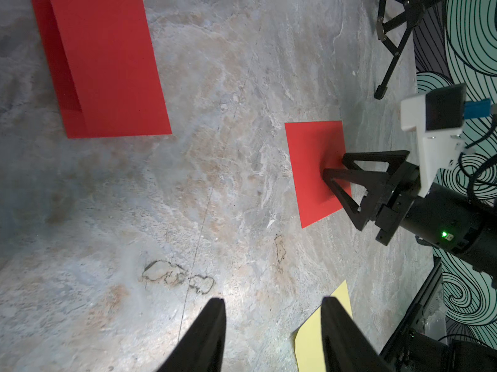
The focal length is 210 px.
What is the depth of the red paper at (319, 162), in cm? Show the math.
Physical size ~ 12.0 cm
Opposite edges: (313, 122), (327, 215)
Size in the image = sqrt((327 - 313)**2 + (215 - 122)**2) = 94 px
Depth = focal length * physical size / size in the image = 210 * 12.0 / 94 = 26.8 cm
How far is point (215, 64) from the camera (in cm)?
19.3
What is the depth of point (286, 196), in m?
0.24
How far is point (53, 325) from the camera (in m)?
0.12
